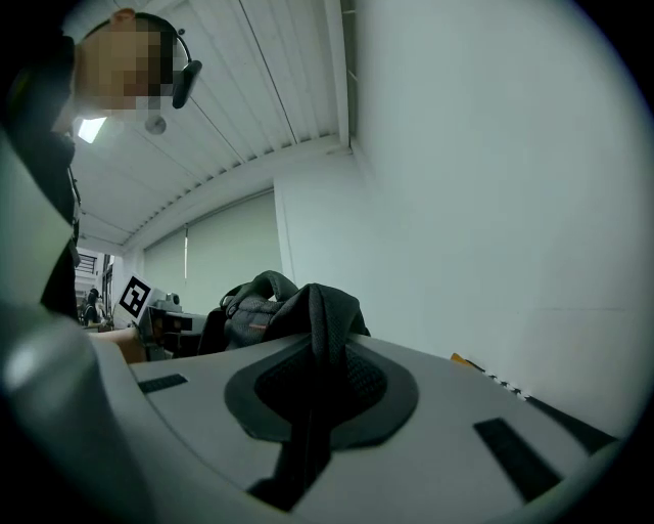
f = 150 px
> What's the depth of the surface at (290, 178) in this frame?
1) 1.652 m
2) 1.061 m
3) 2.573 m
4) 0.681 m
1) 1.652 m
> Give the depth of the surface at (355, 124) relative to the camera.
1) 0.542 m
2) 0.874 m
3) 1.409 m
3) 1.409 m
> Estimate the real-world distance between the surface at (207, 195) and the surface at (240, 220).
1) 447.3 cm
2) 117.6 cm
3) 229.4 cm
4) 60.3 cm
4) 60.3 cm
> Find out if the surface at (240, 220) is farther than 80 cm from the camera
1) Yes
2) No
1) Yes
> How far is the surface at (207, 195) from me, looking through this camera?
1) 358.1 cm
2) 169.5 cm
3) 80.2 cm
2) 169.5 cm
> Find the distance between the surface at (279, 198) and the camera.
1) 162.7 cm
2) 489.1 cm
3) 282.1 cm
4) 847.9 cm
1) 162.7 cm
